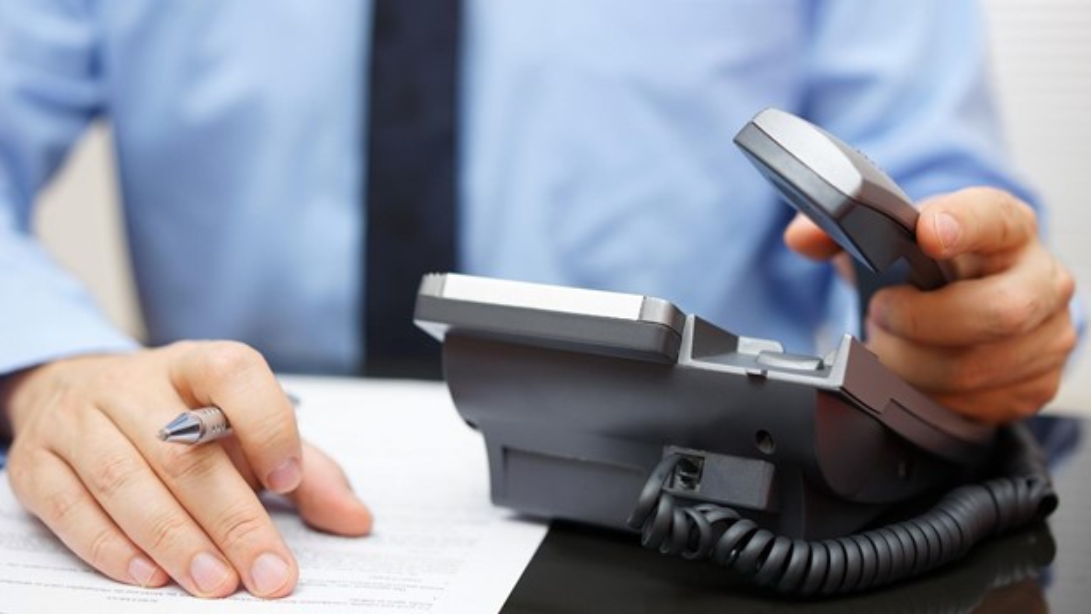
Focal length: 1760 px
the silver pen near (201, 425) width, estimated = 1 centimetre
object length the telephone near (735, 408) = 21 centimetres
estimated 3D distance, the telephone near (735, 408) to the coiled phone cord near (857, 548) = 6 centimetres
